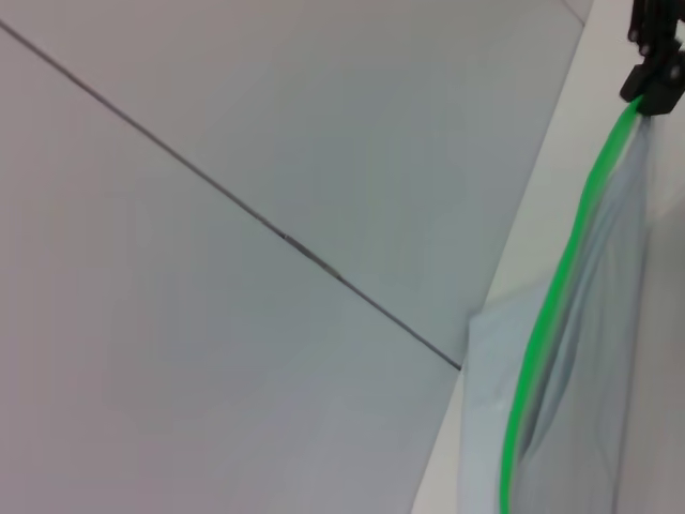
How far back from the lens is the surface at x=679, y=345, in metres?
0.330 m
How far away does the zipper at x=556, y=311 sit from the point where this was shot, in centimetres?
42.3 cm
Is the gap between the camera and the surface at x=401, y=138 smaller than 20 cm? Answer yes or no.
no
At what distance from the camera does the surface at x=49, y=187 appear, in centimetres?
34.7 cm
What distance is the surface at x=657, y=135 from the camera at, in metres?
0.453 m
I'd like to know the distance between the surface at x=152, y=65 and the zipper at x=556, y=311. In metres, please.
0.295 m
